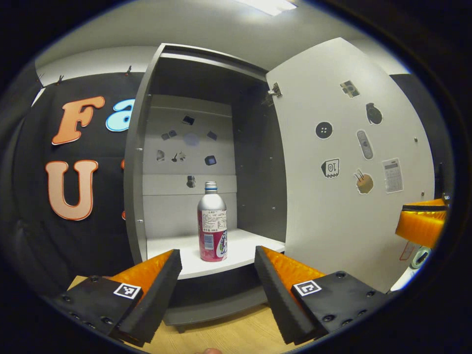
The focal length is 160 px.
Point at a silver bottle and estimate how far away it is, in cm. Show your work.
Pixel: (212, 225)
Endpoints: (197, 222), (226, 221)
Span in the image = sqrt((226 - 197)^2 + (222 - 221)^2) = 29 px
Real span ≈ 6.3 cm
Distance = focal length * real span / span in the image = 160 * 6.3 / 29 = 34.8 cm
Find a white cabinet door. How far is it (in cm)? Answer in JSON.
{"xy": [343, 172], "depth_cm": 23.3}
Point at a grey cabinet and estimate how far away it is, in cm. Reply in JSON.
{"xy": [135, 162], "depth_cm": 24.1}
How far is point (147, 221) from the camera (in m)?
0.500
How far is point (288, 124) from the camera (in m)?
0.362
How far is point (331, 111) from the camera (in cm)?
23.7
